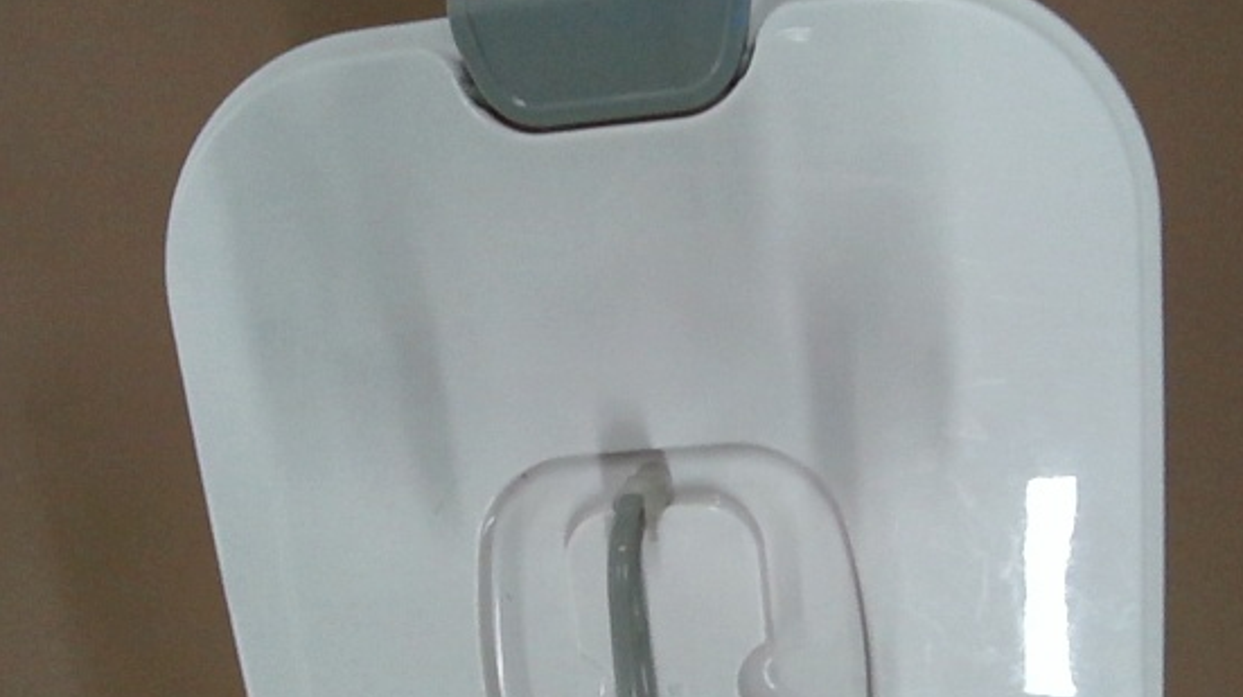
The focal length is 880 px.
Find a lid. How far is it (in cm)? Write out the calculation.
Pixel: (817, 330)
Edge pixels: (217, 545), (1159, 427)
Size in pixels = sqrt((1159 - 217)**2 + (545 - 427)**2) = 949 px
Physical size ~ 23.2 cm
Distance from the camera = focal length * physical size / size in pixels = 880 * 23.2 / 949 = 21.5 cm
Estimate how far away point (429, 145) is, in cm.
19.3
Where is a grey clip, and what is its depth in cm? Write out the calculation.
Pixel: (632, 43)
Edge pixels: (468, 67), (748, 29)
Size in pixels = sqrt((748 - 468)**2 + (67 - 29)**2) = 283 px
Physical size ~ 6.0 cm
Distance from the camera = focal length * physical size / size in pixels = 880 * 6.0 / 283 = 18.7 cm
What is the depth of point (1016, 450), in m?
0.198
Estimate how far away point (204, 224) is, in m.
0.203
